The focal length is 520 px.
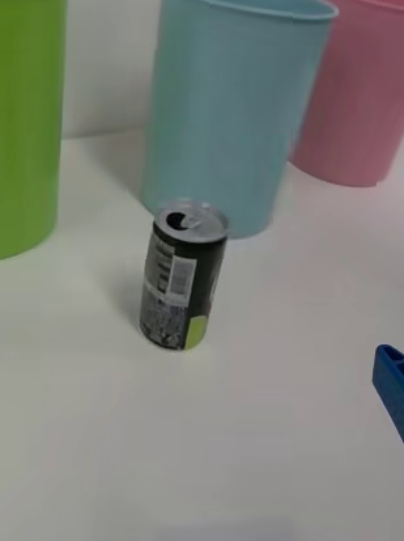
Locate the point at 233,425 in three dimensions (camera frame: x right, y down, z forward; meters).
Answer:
(0.020, 0.099, 0.343)

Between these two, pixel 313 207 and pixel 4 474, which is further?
pixel 313 207

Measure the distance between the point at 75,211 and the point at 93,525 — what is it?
0.316m

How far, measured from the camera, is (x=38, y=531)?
0.272 metres

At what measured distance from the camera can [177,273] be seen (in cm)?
34.6

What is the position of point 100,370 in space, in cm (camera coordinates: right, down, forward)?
(-7.1, 6.8, 36.2)

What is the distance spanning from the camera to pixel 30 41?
34.2 centimetres

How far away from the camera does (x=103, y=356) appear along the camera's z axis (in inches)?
14.64

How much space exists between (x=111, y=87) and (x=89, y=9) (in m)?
0.102

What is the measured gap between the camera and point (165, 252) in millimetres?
341

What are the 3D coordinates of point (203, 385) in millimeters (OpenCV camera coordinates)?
(1, 79, 365)

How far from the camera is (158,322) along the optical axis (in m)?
0.377

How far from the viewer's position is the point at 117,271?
1.489 feet

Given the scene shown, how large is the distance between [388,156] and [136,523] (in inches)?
21.44

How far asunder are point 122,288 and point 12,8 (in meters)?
0.228

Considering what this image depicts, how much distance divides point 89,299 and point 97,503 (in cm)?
16.9

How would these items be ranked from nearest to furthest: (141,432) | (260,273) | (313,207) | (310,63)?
(141,432) < (310,63) < (260,273) < (313,207)

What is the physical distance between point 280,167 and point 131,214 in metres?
0.159

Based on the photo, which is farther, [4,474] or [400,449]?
[400,449]

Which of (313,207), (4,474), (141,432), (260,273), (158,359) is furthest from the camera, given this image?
(313,207)

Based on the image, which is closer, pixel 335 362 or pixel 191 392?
pixel 191 392

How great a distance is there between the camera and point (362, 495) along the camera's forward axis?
1.051 feet

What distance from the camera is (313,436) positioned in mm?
346
